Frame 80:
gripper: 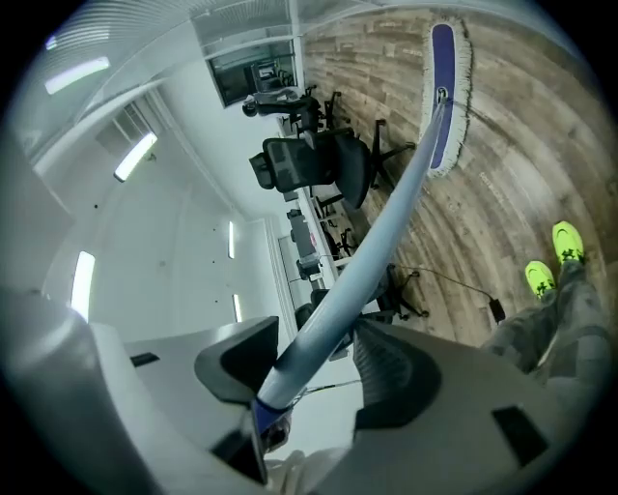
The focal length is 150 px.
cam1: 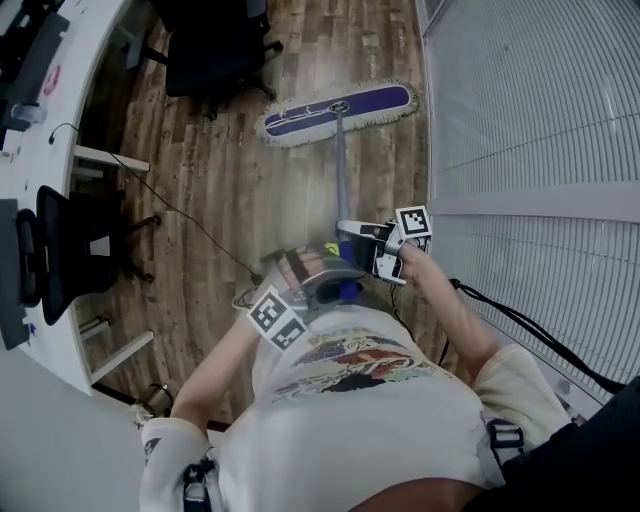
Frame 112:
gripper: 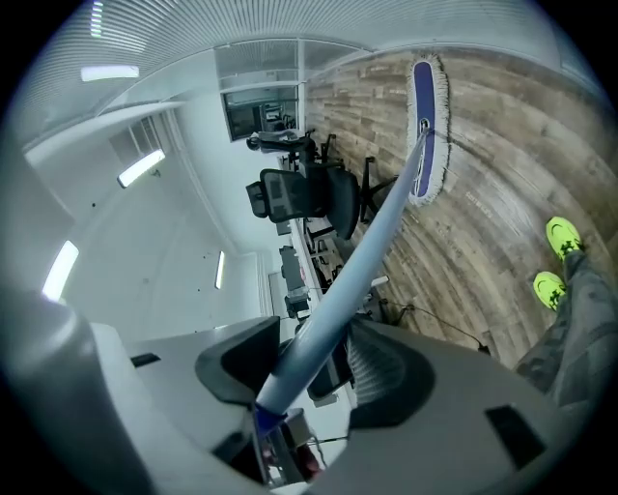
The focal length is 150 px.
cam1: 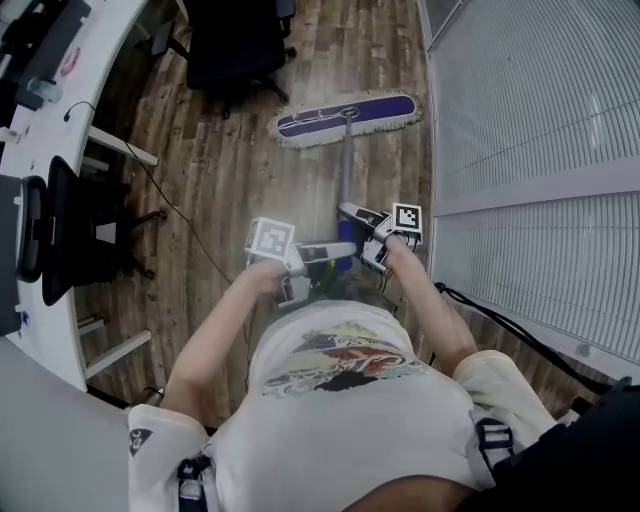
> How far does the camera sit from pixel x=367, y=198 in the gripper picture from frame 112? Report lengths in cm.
133 cm
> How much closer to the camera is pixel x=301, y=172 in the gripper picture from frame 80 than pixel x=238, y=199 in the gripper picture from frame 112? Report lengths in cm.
278 cm
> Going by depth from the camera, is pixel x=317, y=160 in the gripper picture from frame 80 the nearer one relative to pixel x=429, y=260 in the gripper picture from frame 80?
no
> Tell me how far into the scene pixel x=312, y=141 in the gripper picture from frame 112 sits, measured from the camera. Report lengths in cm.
180 cm
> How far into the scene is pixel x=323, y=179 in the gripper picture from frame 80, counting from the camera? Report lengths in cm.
140 cm
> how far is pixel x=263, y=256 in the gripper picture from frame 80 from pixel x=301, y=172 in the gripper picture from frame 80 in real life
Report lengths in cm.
450 cm
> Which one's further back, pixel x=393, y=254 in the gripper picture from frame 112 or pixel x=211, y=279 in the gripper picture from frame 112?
pixel x=211, y=279 in the gripper picture from frame 112
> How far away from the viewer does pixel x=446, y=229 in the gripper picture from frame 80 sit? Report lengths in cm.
82 cm
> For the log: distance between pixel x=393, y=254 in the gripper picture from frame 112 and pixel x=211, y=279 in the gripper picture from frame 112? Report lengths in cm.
501 cm
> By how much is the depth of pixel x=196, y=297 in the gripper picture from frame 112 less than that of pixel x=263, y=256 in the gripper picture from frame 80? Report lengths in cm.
203 cm
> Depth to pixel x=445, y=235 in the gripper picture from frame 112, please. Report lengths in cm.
76 cm
